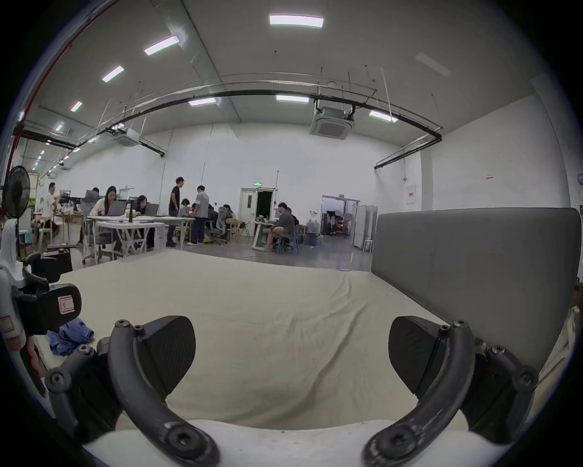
The distance from the camera to the point at (405, 220) comes out to 0.94 metres.
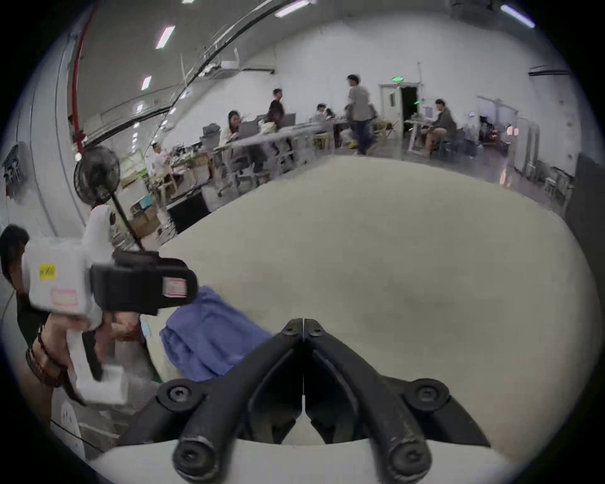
The distance from the camera to the point at (406, 359) comes out to 0.20 metres.
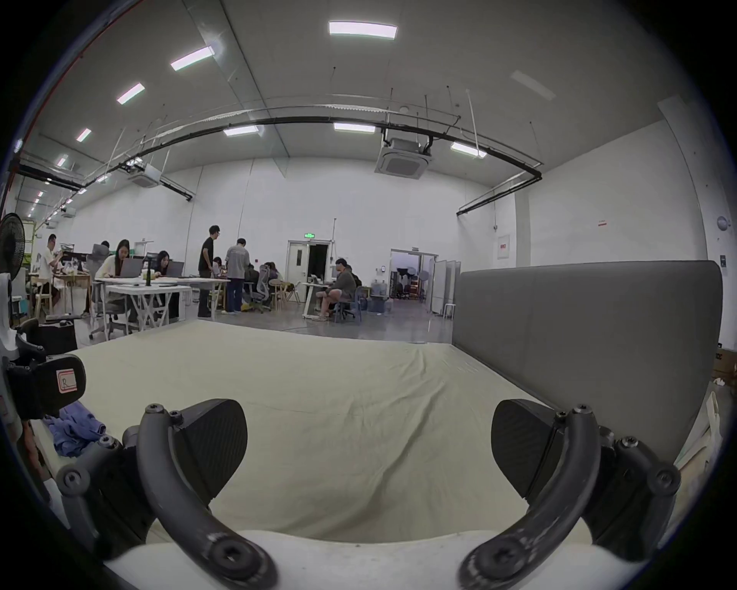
The distance from the camera to the point at (385, 218) comes out to 7.19 metres.
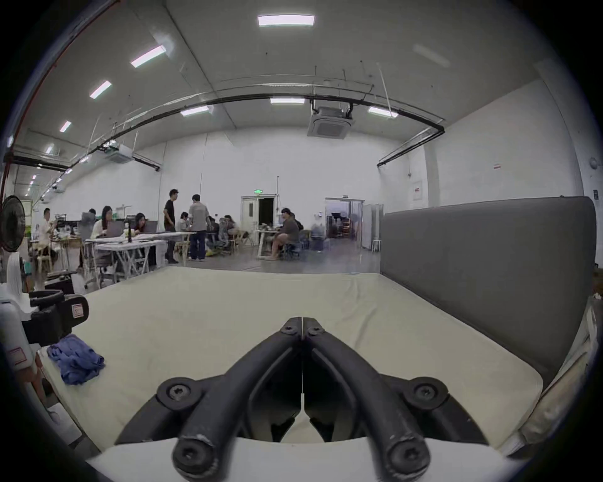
The distance from the camera to the point at (355, 166) comes out to 7.15 metres.
